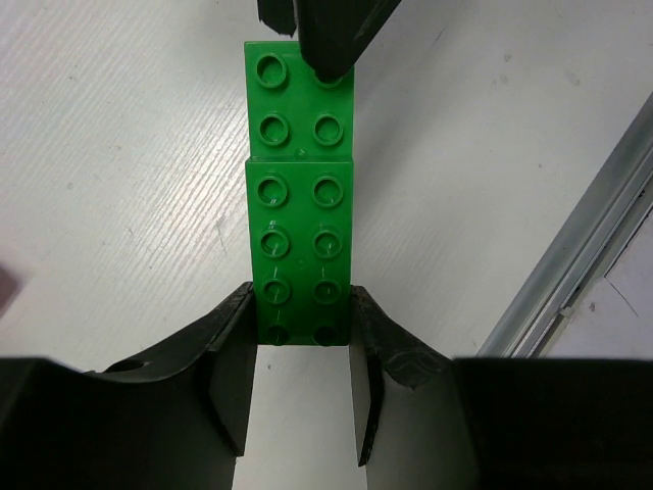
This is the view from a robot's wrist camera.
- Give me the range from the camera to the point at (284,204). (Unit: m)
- Approximately 0.120 m
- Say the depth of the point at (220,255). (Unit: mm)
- Approximately 275 mm
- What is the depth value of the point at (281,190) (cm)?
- Approximately 11.9 cm
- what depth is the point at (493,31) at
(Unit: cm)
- Approximately 28.3 cm
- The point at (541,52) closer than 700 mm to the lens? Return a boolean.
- True
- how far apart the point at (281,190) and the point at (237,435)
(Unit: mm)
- Approximately 70 mm
